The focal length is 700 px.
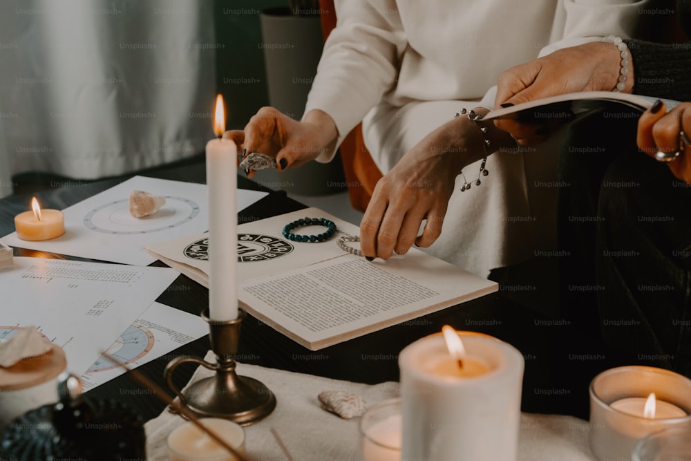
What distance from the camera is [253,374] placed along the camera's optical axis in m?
0.64

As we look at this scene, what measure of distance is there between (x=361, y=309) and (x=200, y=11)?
7.30 ft

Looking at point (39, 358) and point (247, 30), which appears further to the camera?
point (247, 30)

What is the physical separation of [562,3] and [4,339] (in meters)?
1.03

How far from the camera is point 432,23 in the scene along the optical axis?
53.0 inches

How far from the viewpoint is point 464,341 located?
42 cm

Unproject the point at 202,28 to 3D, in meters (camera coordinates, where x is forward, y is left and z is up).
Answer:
(2.73, 0.56, 0.79)

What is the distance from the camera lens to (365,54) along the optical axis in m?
1.40

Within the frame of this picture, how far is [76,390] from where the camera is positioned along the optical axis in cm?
38

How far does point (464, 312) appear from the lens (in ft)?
2.56

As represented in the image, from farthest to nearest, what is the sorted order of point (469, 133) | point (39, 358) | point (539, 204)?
point (539, 204)
point (469, 133)
point (39, 358)

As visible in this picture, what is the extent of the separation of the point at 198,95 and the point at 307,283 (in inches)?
83.7

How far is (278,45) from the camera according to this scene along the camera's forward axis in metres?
2.38

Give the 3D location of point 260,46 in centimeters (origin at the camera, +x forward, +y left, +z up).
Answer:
(299, 36, 79)

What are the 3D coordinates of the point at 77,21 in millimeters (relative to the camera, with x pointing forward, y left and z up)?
(2434, 939, 732)

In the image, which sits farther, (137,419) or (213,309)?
(213,309)

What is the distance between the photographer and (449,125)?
109 cm

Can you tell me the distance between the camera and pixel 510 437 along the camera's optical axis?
0.41m

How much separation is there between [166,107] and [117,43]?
31 centimetres

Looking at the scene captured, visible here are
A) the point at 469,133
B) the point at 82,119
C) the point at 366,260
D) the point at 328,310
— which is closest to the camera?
the point at 328,310

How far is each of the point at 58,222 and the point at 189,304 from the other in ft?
1.06

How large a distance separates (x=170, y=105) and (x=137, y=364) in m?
2.22

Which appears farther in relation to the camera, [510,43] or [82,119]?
[82,119]
